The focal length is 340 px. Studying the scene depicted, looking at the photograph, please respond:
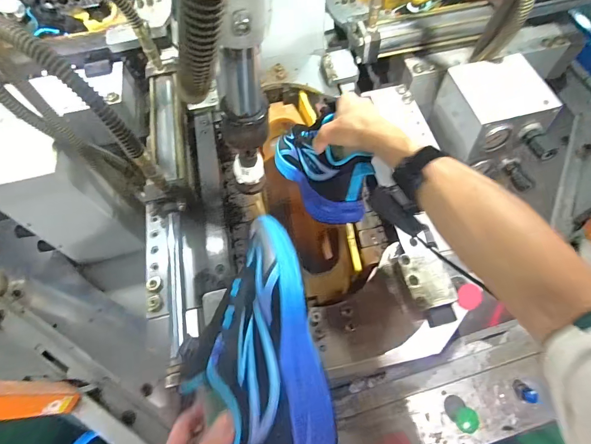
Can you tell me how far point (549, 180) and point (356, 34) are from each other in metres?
0.613

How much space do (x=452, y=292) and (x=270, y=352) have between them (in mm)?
284

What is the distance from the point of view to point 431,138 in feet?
2.143

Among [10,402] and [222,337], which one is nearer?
[222,337]

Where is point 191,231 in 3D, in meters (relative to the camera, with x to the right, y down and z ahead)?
(-0.171, 0.014, 0.562)

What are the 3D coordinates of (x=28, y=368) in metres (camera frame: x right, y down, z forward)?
(-0.534, 0.289, 0.699)

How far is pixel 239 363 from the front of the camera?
32.4 cm

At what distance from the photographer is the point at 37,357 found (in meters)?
0.739

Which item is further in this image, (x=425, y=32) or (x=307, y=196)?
(x=425, y=32)

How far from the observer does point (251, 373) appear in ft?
1.056

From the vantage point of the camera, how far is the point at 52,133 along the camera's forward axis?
21.54 inches

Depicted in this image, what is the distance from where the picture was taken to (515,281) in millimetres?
279

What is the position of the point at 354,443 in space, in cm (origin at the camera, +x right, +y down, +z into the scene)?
(10.1, 37.6, 60.4)

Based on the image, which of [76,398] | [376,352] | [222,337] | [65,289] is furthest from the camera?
[65,289]

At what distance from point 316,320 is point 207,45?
395 millimetres

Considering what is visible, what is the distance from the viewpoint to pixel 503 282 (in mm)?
290

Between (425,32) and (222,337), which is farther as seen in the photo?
(425,32)

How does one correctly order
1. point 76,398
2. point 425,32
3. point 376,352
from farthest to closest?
point 425,32
point 76,398
point 376,352

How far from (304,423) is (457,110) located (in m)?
0.621

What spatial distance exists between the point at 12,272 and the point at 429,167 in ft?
3.215

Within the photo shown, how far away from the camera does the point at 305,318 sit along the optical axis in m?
0.351

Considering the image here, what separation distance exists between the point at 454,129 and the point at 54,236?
838mm

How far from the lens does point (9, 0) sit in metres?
0.664
